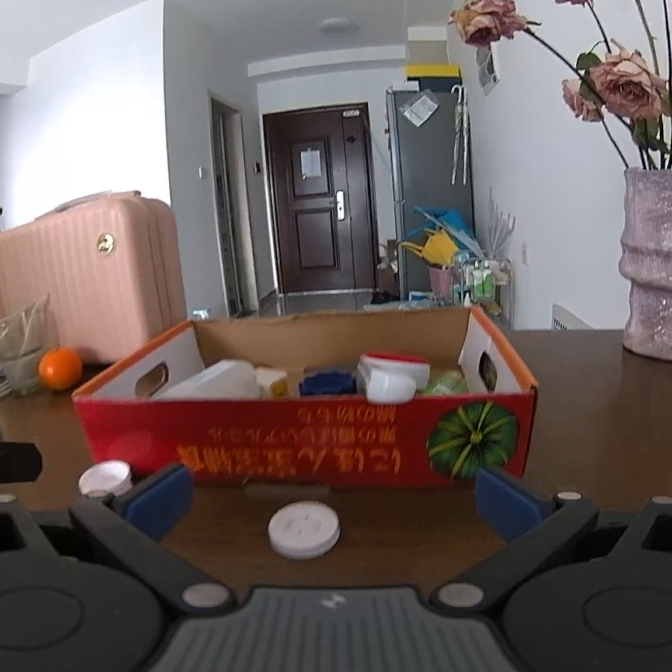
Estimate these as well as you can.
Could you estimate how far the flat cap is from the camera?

0.236 m

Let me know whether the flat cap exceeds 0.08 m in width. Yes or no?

no

